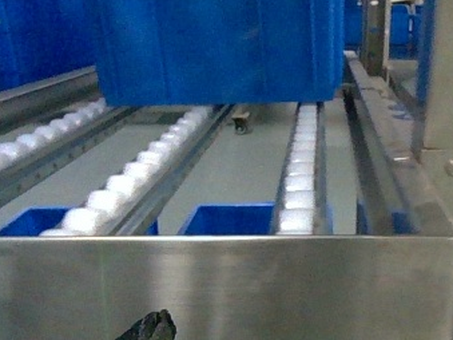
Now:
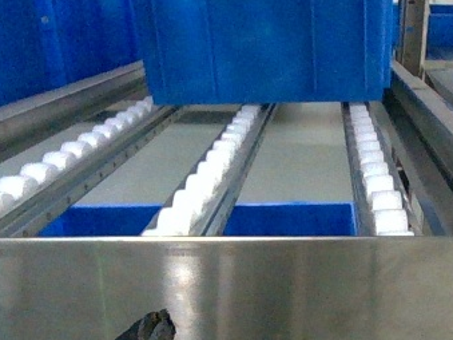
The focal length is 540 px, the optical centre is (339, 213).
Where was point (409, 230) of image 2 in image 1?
[312, 229]
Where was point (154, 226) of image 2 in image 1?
[62, 226]
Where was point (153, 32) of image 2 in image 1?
[102, 34]
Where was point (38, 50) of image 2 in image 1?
out of view
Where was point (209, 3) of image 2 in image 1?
[157, 4]
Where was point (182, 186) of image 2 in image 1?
[102, 187]
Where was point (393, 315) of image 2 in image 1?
[274, 314]
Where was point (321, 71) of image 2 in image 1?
[271, 72]
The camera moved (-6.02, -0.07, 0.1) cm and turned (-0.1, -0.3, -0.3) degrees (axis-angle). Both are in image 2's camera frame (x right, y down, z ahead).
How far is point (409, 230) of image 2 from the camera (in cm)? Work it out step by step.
In image 1: (312, 229)
Lens distortion: small
Corrected for the turn = (312, 229) rotated by (0.1, 0.3, 0.3) degrees = (315, 228)
Parallax in x = 315 - 409 = -94 px
Pixels from centre = 315 - 339 = -24 px
Depth = (focal length × move right - pixels from centre × move ahead) / parallax = (540 × (-6.02) - (-24) × 0.1) / (-94) = (-3250.8 - (-2.4)) / (-94) = -3248.4 / (-94) = 34.6 cm
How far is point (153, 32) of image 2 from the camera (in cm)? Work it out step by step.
In image 1: (102, 34)
Lens distortion: small
Corrected for the turn = (102, 34) rotated by (0.1, 0.3, 0.3) degrees = (106, 32)
Parallax in x = 106 - 153 = -47 px
Pixels from centre = 106 - 339 = -233 px
Depth = (focal length × move right - pixels from centre × move ahead) / parallax = (540 × (-6.02) - (-233) × 0.1) / (-47) = (-3250.8 - (-23.3)) / (-47) = -3227.5 / (-47) = 68.7 cm
